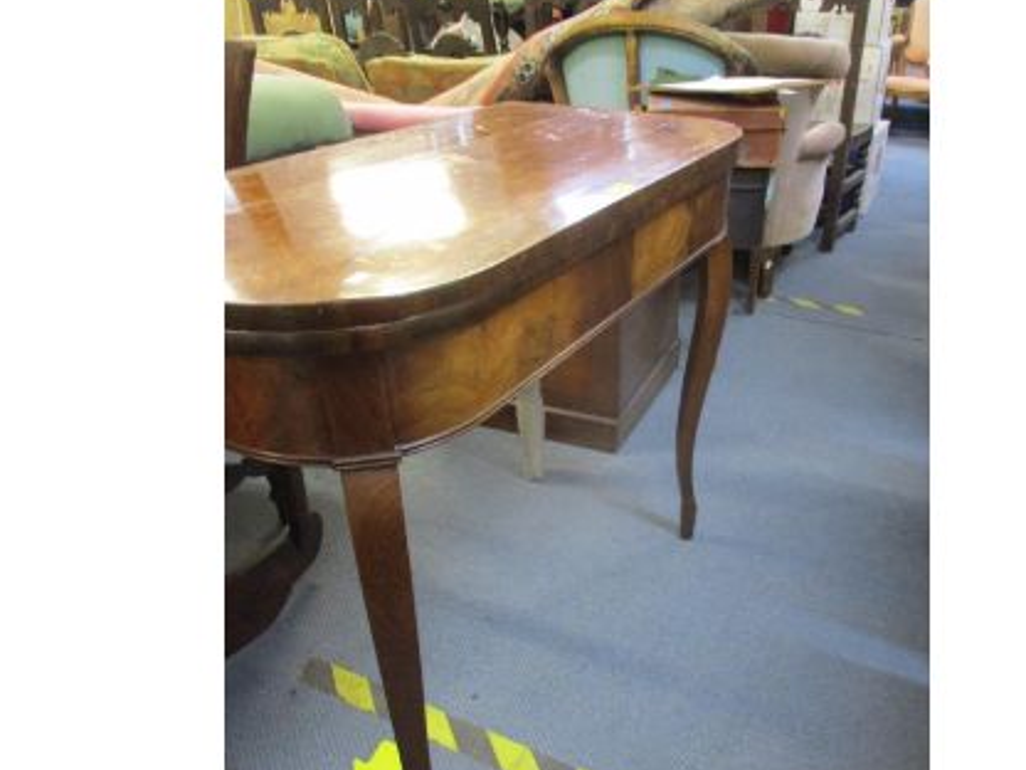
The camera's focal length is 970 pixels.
Operator: What is the true 3D distance from the fold over table top at (x=447, y=213) to the table apron at (x=452, y=356)? Reply in plain English.
Robot: approx 0.26 metres
